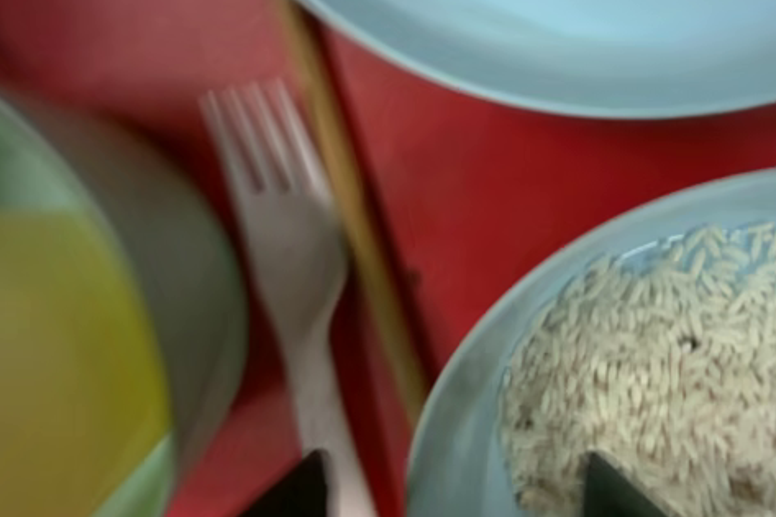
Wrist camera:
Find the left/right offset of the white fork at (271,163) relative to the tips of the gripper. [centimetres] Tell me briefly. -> Around 4.4 centimetres left.
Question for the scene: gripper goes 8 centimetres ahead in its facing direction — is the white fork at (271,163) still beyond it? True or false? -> false
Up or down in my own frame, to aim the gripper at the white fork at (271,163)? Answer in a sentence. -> The gripper should go up.
